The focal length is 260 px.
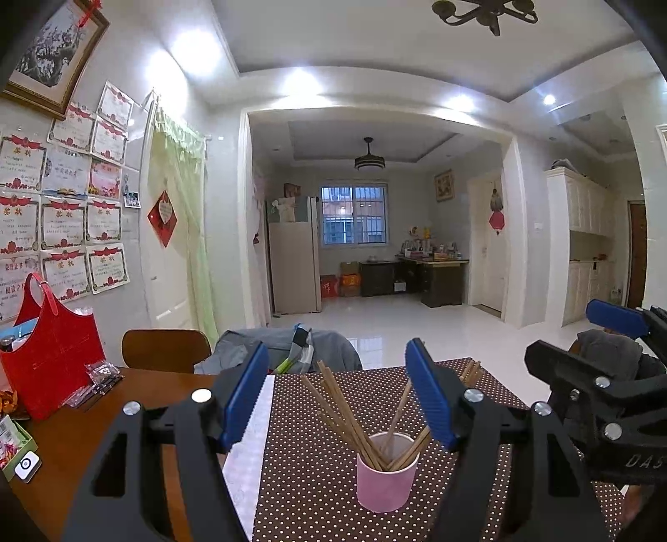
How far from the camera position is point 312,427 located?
17.99 inches

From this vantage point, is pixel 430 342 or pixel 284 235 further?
pixel 284 235

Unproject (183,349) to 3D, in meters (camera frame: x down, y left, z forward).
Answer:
(0.258, 0.560, 0.803)

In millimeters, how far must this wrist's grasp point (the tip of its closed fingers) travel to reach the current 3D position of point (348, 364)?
684

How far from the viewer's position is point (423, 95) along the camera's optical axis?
1959 millimetres

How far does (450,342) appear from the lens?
8.048ft

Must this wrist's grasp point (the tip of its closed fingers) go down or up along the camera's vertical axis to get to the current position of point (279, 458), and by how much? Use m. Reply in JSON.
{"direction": "down", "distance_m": 0.283}

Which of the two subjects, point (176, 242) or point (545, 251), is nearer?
point (176, 242)

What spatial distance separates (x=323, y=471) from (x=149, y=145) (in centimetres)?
171.8

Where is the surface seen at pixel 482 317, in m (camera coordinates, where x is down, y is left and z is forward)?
(0.526, -2.027, 3.088)

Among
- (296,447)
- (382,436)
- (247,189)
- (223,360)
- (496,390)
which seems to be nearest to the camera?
(382,436)

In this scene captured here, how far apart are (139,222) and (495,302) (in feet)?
13.55

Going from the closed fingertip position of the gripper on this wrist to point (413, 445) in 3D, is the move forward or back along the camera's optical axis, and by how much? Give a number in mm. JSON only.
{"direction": "forward", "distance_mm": 128}

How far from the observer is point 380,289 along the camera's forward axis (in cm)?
471.0

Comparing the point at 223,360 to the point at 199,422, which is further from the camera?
the point at 223,360

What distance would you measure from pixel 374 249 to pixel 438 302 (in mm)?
1722

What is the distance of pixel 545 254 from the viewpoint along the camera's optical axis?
2.49 m

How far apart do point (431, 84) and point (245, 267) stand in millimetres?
2444

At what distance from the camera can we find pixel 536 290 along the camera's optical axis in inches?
100.09

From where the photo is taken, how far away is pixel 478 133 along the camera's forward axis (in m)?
2.35

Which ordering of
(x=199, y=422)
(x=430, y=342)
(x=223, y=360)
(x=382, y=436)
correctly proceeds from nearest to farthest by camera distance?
(x=199, y=422), (x=382, y=436), (x=223, y=360), (x=430, y=342)

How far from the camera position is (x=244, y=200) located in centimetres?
211.0

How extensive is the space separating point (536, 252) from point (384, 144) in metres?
2.77

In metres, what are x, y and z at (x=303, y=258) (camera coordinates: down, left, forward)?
(-0.306, 0.465, 3.738)

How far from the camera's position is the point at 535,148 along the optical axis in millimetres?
2275

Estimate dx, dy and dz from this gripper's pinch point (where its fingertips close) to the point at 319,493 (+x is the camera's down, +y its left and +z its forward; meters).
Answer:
(0.291, 0.024, 0.158)

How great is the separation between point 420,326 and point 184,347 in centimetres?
277.2
